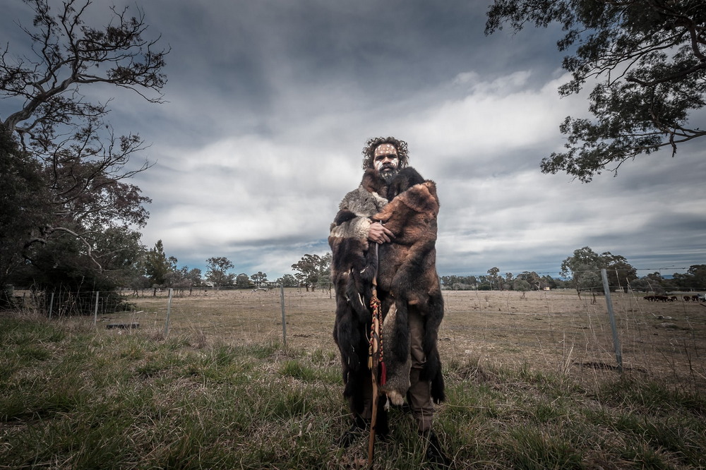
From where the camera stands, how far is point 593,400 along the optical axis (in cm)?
331

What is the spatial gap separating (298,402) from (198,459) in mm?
1067

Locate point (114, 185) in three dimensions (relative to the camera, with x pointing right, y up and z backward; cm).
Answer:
(-1382, 289, -1578)

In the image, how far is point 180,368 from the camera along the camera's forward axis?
12.2 ft

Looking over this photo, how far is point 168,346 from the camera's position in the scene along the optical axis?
5074 mm

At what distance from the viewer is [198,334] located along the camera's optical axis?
5.84 meters

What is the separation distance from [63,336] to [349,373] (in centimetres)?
663

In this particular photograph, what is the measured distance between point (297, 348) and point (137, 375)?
2746 millimetres

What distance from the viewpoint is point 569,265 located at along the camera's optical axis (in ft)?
176

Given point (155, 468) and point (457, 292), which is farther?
point (457, 292)

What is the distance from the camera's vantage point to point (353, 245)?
2.23 m

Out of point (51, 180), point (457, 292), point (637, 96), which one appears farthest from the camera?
point (457, 292)

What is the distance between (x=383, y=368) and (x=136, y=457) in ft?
5.66

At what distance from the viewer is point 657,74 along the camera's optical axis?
755cm

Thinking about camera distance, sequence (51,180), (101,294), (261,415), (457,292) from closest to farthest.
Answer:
(261,415) < (51,180) < (101,294) < (457,292)

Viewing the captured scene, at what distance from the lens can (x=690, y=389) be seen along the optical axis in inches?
129

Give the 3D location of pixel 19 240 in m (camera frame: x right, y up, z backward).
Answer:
(-9.60, -0.15, -7.83)

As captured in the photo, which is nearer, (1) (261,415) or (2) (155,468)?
(2) (155,468)

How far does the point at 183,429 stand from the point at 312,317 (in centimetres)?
1359

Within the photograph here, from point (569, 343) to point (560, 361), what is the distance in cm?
408

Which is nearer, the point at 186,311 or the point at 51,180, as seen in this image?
the point at 51,180

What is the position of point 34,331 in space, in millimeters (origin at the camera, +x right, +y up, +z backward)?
(-6466, -1955, -5520)

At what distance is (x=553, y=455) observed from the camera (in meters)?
1.94
